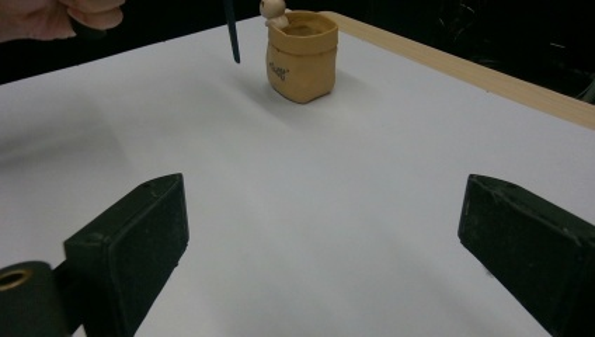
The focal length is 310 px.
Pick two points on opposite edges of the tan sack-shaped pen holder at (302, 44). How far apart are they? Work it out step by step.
Real size ≈ 7.6 cm
Opposite edges: (267, 56), (336, 56)
Size in the image = 336 - 267 = 69 px
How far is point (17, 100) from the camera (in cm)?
37.1
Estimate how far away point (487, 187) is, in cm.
8.1
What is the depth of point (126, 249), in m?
0.061
